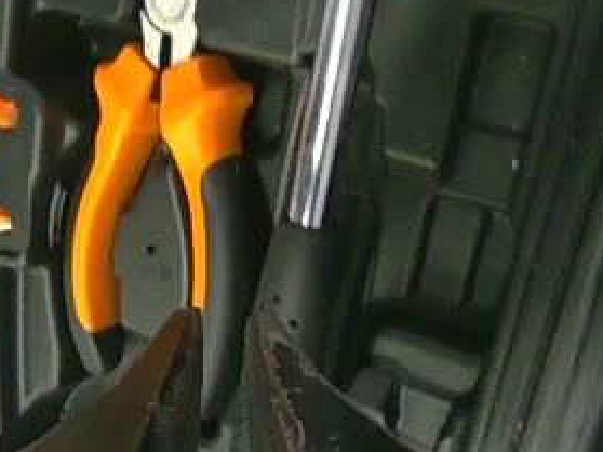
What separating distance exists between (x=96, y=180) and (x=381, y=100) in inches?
3.18

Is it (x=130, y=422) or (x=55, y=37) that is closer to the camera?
(x=130, y=422)

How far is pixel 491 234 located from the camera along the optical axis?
0.188m

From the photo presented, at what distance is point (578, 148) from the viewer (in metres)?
0.159

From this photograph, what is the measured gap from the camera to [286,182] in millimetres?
188

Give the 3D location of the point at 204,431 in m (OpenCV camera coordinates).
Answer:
(-0.026, 0.055, 0.226)

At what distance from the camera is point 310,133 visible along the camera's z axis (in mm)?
179

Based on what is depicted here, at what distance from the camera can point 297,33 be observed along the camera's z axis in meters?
0.180

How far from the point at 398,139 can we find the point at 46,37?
9.6 cm

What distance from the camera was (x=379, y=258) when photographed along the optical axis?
0.204m

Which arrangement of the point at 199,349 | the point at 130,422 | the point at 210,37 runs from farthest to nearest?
the point at 210,37 > the point at 199,349 > the point at 130,422

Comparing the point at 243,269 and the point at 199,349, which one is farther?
the point at 243,269

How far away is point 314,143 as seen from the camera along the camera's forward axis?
18.0cm

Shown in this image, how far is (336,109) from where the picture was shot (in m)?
0.176

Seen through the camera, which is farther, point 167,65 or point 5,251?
point 5,251

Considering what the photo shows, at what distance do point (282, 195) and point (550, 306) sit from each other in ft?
0.198

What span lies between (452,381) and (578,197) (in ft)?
0.174

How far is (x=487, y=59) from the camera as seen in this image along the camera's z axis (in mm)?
171

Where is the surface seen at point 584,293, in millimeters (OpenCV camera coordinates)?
(53, 13, 163)

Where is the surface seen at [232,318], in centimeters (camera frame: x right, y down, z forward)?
(-1.7, 2.3, 20.6)

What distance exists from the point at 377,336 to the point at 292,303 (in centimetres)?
2.3

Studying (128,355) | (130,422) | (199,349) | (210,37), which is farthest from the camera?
(128,355)
